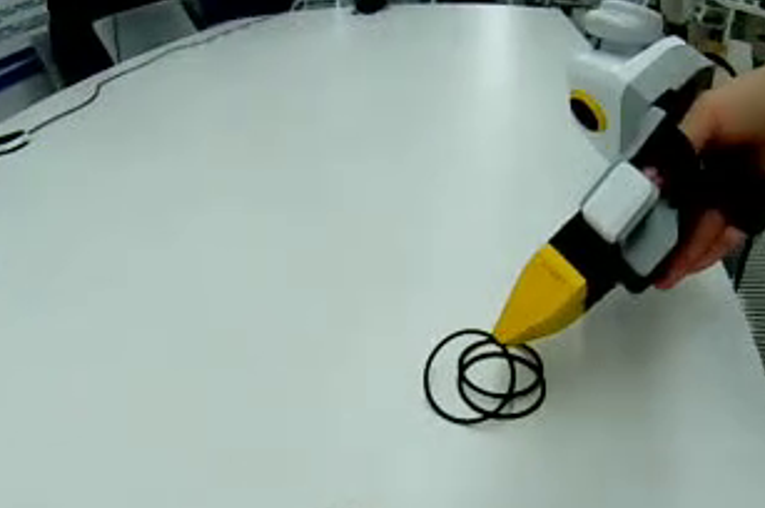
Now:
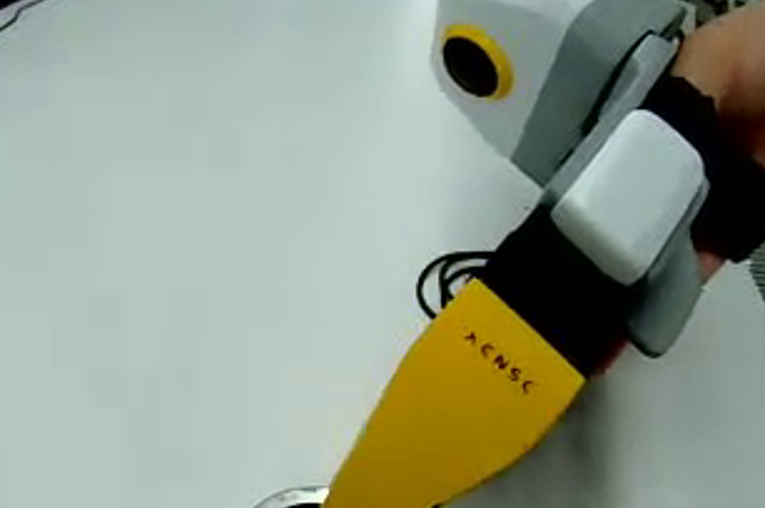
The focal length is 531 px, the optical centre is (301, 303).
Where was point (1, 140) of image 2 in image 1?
[95, 223]
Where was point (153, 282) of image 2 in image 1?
[232, 358]
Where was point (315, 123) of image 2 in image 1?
[370, 216]
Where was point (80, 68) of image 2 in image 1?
[163, 154]
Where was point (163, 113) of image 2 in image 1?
[239, 204]
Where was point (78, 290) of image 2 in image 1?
[171, 362]
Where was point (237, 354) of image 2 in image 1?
[298, 417]
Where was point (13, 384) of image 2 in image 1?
[118, 435]
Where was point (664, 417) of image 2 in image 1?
[644, 470]
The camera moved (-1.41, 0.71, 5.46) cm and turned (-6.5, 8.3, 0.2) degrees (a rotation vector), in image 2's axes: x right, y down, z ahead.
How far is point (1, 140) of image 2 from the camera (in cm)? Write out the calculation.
Same point in image 1: (95, 223)
Lens distortion: too large to triangulate
Estimated depth: about 35.9 cm
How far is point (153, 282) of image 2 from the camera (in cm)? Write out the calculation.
Same point in image 1: (232, 358)
Lens distortion: small
Without the rotation = (232, 358) rotated by (6.5, -8.3, -0.2) degrees = (152, 299)
Parallax in y = 299 - 282 = 17 px
Pixels from centre = 299 - 303 = -4 px
Depth = (focal length * move down - pixels from centre * move ahead) / parallax = (531 * 0.71 - (-4) * 5.46) / 17 = (377.01 - (-21.84)) / 17 = 398.85 / 17 = 23.5 cm
